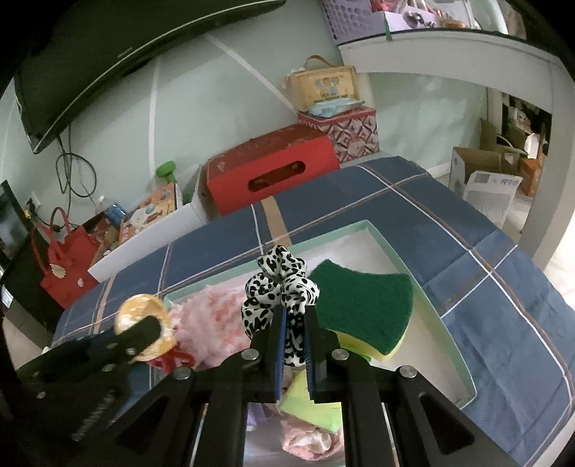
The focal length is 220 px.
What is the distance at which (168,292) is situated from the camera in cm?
32.2

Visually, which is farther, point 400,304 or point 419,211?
point 419,211

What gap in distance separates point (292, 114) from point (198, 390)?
0.799 meters

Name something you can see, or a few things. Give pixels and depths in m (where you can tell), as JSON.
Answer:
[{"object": "red bag", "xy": [64, 266]}, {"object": "green-and-yellow sponge", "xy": [363, 301], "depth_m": 0.164}, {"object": "puff", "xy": [140, 312], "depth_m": 0.130}, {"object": "scrunchie", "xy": [278, 283], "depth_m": 0.157}, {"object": "box", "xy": [429, 340], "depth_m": 0.167}]

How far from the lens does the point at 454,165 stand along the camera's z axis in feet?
1.524

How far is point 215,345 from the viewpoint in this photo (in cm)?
19.2

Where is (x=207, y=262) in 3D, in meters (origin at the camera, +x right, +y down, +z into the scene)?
(-0.137, 0.015, 0.345)

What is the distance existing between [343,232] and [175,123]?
0.665m

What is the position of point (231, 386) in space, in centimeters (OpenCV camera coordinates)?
(-1.9, 4.3, 6.0)

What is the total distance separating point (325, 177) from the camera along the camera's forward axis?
0.427 m

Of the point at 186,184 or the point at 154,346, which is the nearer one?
the point at 154,346

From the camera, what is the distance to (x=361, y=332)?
0.147 meters

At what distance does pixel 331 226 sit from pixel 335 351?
25.1cm

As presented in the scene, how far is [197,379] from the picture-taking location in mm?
67

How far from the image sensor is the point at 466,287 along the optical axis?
18.3 cm

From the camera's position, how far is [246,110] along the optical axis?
0.610m

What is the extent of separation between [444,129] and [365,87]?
2.163 feet
